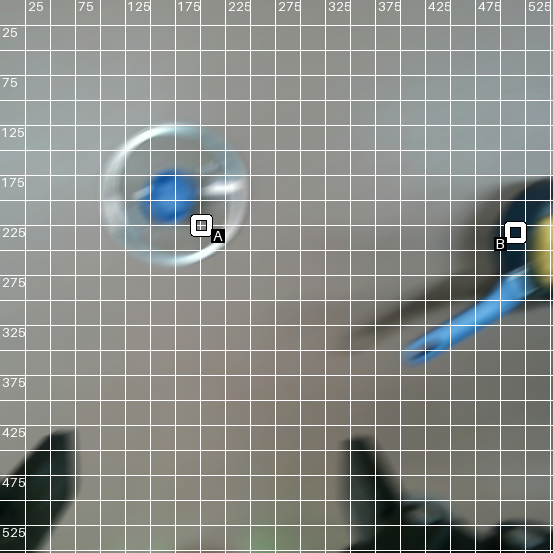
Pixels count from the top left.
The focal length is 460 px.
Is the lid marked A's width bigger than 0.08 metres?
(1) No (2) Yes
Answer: 2
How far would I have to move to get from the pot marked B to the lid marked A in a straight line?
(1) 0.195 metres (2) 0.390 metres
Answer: 2
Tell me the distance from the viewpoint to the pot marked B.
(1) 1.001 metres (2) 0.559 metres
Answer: 2
